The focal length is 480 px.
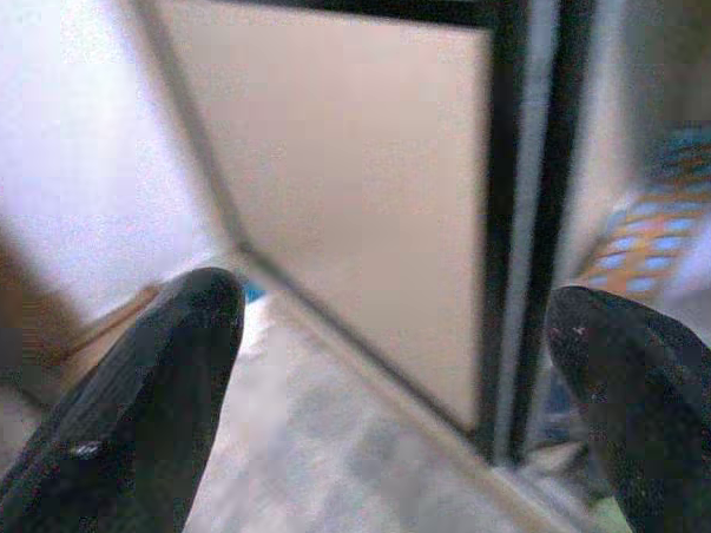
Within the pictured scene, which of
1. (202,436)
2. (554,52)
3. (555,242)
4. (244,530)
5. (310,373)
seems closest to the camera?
(202,436)

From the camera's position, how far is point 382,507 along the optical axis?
78.5 cm

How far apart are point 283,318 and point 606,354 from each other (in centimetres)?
108.9

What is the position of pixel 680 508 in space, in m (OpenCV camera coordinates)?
(0.042, 0.032, 0.061)

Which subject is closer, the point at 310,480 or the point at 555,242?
the point at 555,242

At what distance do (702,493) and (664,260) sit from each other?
623mm

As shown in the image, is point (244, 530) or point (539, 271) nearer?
point (539, 271)

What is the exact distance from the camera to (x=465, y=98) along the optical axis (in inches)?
15.85

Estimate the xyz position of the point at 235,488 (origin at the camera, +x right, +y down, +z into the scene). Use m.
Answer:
(-0.210, 0.390, 0.842)

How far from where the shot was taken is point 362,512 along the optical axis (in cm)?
78.3

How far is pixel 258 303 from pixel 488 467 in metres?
0.68

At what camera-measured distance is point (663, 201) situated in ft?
2.14

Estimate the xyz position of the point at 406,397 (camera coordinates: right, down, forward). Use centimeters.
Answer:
(9.1, 23.6, 85.7)

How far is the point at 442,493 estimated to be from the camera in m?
0.79

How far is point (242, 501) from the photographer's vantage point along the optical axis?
0.82m

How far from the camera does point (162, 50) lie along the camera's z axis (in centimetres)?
93.6

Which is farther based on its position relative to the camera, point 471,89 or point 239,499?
point 239,499

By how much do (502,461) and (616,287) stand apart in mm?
309

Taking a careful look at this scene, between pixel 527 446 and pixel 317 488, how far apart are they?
1.203ft

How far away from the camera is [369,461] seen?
846 millimetres

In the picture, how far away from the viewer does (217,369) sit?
3.34 inches

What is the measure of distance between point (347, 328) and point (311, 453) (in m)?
0.24

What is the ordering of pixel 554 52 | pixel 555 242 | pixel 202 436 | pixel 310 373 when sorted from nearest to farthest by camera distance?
pixel 202 436
pixel 554 52
pixel 555 242
pixel 310 373
